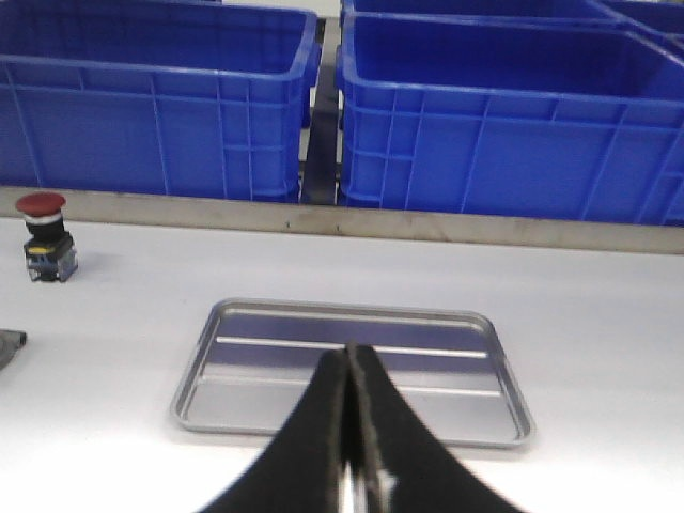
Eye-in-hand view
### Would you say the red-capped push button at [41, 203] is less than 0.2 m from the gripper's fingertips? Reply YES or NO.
NO

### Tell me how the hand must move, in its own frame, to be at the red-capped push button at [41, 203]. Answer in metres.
left 0.261 m; down 0.056 m; forward 0.339 m

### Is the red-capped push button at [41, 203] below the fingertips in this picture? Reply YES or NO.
NO

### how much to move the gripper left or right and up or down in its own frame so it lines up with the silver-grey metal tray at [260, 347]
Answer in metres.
left 0.066 m; down 0.149 m

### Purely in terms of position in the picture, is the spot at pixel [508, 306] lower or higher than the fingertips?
higher

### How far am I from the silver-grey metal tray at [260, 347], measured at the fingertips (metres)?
0.306 m

